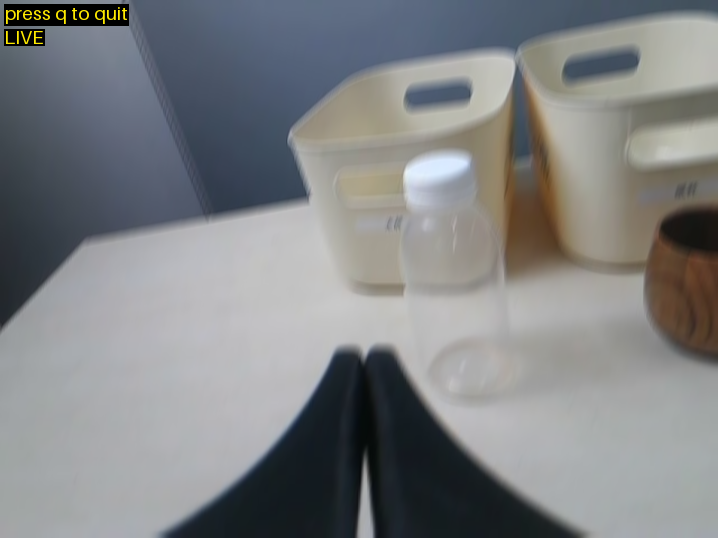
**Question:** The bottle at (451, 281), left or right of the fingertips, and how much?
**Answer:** 5.4 cm to the right, roughly.

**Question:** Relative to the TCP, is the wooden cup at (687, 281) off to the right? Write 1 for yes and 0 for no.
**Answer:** 1

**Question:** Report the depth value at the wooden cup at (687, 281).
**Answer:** Close to 33.2 cm.

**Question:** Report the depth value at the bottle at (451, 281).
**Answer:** 32.7 cm from the camera.

